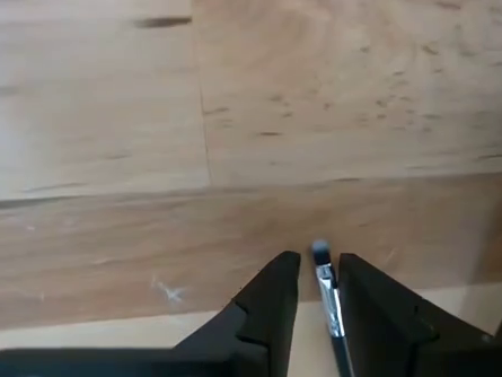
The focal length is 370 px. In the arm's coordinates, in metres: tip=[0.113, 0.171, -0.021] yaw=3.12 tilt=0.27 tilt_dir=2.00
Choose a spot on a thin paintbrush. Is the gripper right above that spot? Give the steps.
Thin paintbrush: pixel (323, 282)
Going straight down, the gripper lands at: (320, 265)
Gap right in the image ≈ -0.001 m
Gap up in the image ≈ 0.001 m
Image right, in the arm's axes = (cos(yaw), sin(yaw)) = (cos(3.12), sin(3.12)) = (-1.000, 0.022)
Image up, in the arm's axes = (-sin(yaw), cos(yaw)) = (-0.022, -1.000)
Move = gap right × image right + gap up × image up = -0.001 × (-1.000, 0.022) + 0.001 × (-0.022, -1.000) = (0.001, -0.001) m
New position = tip + move = (0.113, 0.171) + (0.001, -0.001) = (0.114, 0.170) m
Distance to move = √(0.001² + (-0.001)²) = 0.001 m
Lined up (within 0.02 m)? 0.001 < 0.02, so yes
